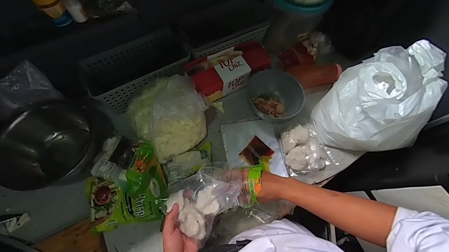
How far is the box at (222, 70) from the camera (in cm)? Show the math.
Endpoints: (195, 88), (268, 53)
Physical span ≈ 24.9 cm
Span in the image = √((268 − 195)² + (88 − 53)²) = 81 px
Focal length ≈ 200 px
Distance from the camera = focal length × physical span ÷ span in the image = 200 × 24.9 ÷ 81 = 61.5 cm
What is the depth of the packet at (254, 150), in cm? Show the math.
Endpoints: (265, 144), (247, 163)
Physical span ≈ 7.4 cm
Span in the image = √((265 − 247)² + (163 − 144)²) = 26 px
Distance from the camera = focal length × physical span ÷ span in the image = 200 × 7.4 ÷ 26 = 56.9 cm
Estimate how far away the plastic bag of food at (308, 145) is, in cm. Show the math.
Endpoints: (297, 124), (322, 169)
Physical span ≈ 14.3 cm
Span in the image = √((322 − 297)² + (169 − 124)²) = 51 px
Distance from the camera = focal length × physical span ÷ span in the image = 200 × 14.3 ÷ 51 = 56.1 cm
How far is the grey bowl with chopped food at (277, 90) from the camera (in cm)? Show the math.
Endpoints: (246, 93), (304, 93)
Physical span ≈ 17.5 cm
Span in the image = 304 − 246 = 58 px
Distance from the camera = focal length × physical span ÷ span in the image = 200 × 17.5 ÷ 58 = 60.3 cm
